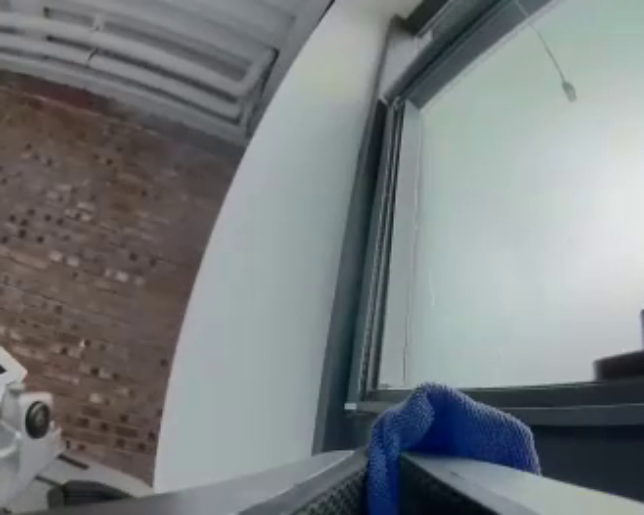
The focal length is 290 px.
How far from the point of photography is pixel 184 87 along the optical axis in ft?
5.384

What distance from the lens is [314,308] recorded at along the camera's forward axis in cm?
56.7

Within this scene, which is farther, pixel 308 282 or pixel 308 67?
pixel 308 67

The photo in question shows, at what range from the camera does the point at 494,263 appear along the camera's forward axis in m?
0.373

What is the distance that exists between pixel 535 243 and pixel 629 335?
16.5 centimetres

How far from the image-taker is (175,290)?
1544 mm

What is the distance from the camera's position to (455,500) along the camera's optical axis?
0.187ft

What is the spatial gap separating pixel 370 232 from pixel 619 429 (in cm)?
52.7

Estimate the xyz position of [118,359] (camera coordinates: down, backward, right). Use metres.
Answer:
(0.453, -1.310, -1.016)

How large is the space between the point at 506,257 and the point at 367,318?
0.255 m

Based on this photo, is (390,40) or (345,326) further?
(390,40)

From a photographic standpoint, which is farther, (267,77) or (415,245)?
(267,77)

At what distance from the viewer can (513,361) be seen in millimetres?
293

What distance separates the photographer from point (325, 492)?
0.067 m

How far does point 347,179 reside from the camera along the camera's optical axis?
73.0cm

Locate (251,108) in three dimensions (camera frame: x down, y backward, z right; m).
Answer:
(-0.888, -1.754, -0.437)

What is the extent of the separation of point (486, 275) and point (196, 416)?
483 millimetres

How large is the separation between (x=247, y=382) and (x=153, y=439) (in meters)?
1.247

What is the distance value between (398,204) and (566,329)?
17.38 inches

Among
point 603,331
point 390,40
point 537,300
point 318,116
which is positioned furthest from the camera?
point 390,40

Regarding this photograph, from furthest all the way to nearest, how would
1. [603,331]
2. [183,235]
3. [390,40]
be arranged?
[183,235] > [390,40] > [603,331]

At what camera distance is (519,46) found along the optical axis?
463 mm

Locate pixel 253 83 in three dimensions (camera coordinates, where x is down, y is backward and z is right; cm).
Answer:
(-100.8, -166.7, -42.0)
